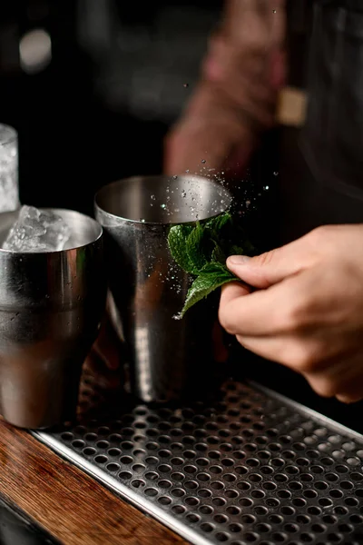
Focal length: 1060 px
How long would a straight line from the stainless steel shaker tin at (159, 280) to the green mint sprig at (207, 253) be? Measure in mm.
The stainless steel shaker tin at (159, 280) and the green mint sprig at (207, 253) are 40 millimeters apart.
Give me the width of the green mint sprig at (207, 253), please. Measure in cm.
The green mint sprig at (207, 253) is roughly 5.3 centimeters across.
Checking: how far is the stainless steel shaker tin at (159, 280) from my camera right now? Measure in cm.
Relative to the camera, the stainless steel shaker tin at (159, 280) sits at a depth of 69.8 centimeters.
